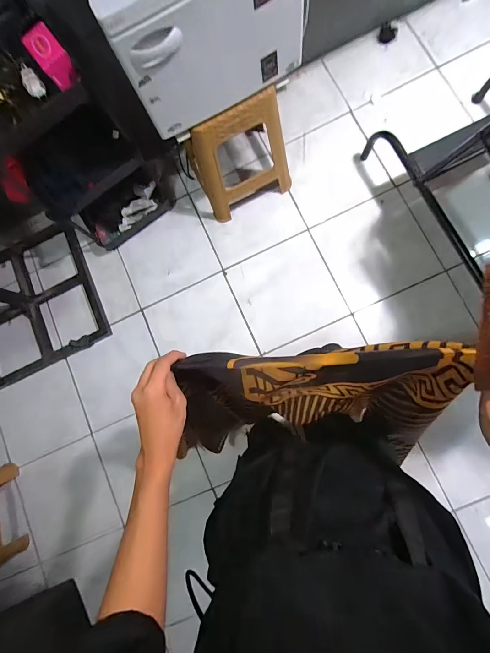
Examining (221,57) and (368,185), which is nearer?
(221,57)

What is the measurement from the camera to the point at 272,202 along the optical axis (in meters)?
1.34

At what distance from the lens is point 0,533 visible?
4.065 feet

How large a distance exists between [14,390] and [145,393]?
1345 millimetres

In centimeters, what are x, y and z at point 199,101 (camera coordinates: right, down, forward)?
(-12.3, -61.3, 84.5)

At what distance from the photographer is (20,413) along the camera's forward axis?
4.557 feet

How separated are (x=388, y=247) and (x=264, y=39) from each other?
2.645 feet

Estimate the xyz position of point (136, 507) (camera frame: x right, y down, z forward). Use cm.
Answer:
(-12.4, 20.6, 35.3)

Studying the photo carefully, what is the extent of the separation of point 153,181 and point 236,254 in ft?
1.46

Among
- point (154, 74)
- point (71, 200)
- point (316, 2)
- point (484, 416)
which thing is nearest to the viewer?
point (484, 416)

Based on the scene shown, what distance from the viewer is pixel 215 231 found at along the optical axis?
4.472 ft

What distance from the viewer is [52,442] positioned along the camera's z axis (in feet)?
4.75

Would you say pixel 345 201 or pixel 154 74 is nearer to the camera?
pixel 154 74

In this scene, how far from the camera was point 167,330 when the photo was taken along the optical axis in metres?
1.34

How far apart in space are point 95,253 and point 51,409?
2.435 feet

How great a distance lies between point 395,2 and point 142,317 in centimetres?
170.3

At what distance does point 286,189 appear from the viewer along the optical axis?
1.32m

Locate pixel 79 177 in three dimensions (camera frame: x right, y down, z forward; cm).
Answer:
(-54.8, -49.5, 102.9)

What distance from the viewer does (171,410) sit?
0.39m

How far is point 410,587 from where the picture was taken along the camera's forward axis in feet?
0.85

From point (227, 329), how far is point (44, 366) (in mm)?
833

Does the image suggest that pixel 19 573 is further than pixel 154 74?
Yes

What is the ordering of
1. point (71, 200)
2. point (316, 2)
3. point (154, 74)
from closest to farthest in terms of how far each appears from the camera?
point (154, 74) → point (71, 200) → point (316, 2)
